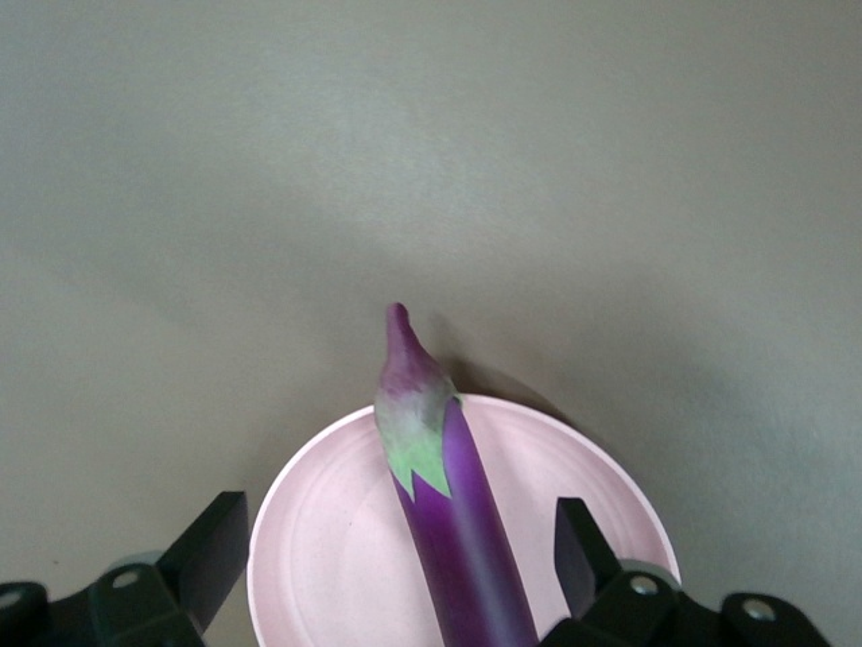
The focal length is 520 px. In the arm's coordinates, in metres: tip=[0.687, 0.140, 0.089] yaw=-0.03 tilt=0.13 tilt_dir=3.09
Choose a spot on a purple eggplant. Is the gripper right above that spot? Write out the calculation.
Purple eggplant: pixel (435, 465)
Spot straight below the gripper: (416, 494)
Error right in the image ≈ 0.007 m
Error up in the image ≈ 0.011 m
Image right, in the arm's axes = (cos(yaw), sin(yaw)) = (cos(-0.03), sin(-0.03)) = (1.000, -0.030)
Image up, in the arm's axes = (-sin(yaw), cos(yaw)) = (0.030, 1.000)
Move = error right * image right + error up * image up = 0.007 * (1.000, -0.030) + 0.011 * (0.030, 1.000) = (0.007, 0.011) m
New position = tip + move = (0.687, 0.140) + (0.007, 0.011) = (0.694, 0.151) m
Distance to move = sqrt(0.007^2 + 0.011^2) = 0.013 m
Lined up (within 0.02 m)? 0.013 < 0.02, so yes
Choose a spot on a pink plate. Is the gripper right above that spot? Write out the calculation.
Pink plate: pixel (337, 578)
Spot straight below the gripper: (416, 494)
Error right in the image ≈ -0.054 m
Error up in the image ≈ -0.073 m
Image right, in the arm's axes = (cos(yaw), sin(yaw)) = (cos(-0.03), sin(-0.03)) = (1.000, -0.030)
Image up, in the arm's axes = (-sin(yaw), cos(yaw)) = (0.030, 1.000)
Move = error right * image right + error up * image up = -0.054 * (1.000, -0.030) + (-0.073) * (0.030, 1.000) = (-0.056, -0.071) m
New position = tip + move = (0.687, 0.140) + (-0.056, -0.071) = (0.631, 0.069) m
Distance to move = sqrt((-0.056)^2 + (-0.071)^2) = 0.090 m
Lined up (within 0.02 m)? 0.090 >= 0.02, so no
